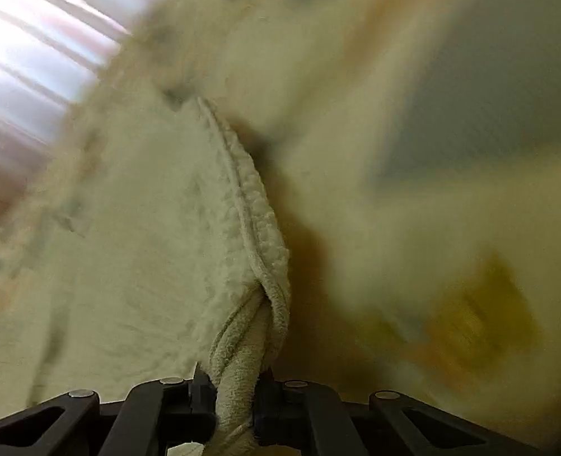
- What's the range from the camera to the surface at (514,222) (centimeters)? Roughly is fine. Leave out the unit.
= 11
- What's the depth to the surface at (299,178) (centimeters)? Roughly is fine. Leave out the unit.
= 20
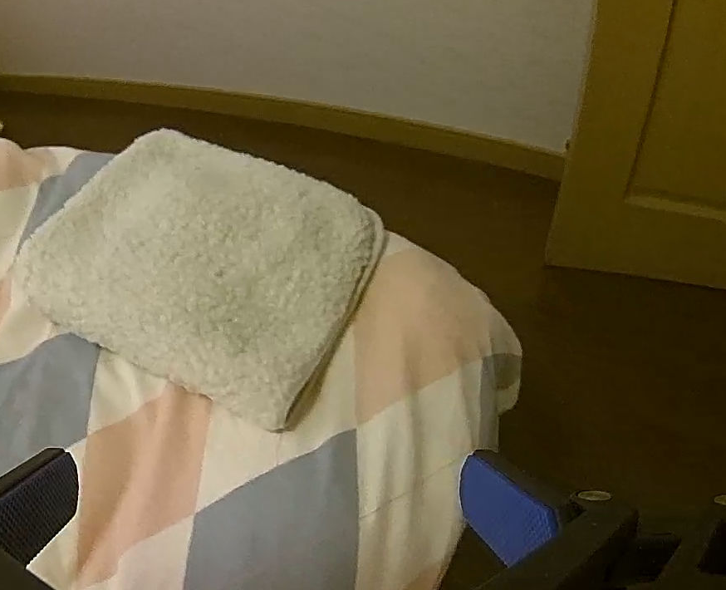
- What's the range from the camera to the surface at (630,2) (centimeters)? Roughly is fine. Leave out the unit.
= 80
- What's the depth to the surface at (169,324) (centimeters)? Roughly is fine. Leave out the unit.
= 46
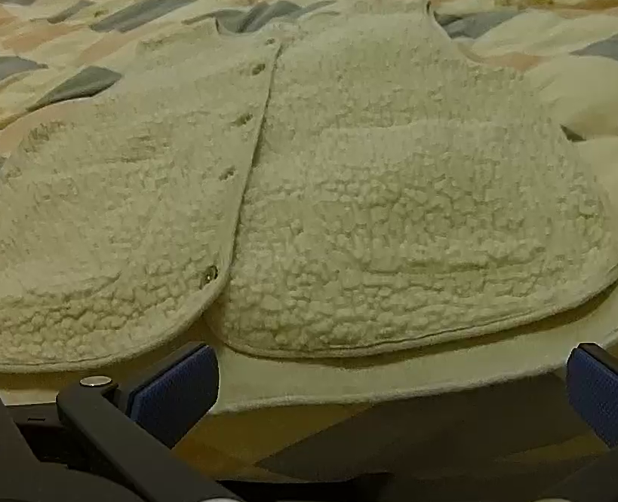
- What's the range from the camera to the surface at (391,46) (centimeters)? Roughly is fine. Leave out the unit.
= 52
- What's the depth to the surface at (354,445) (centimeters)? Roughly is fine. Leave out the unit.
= 30
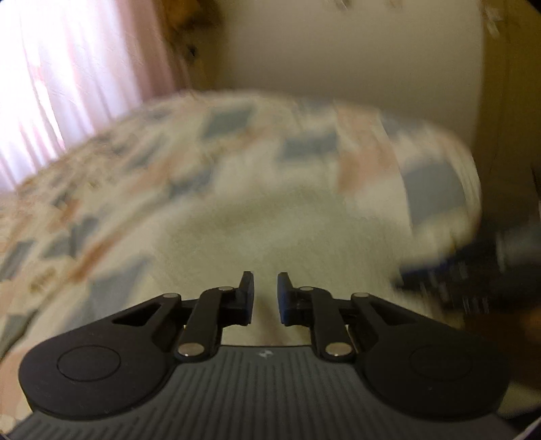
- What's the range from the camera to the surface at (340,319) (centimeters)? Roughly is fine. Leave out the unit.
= 8
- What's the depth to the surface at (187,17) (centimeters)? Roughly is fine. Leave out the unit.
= 131
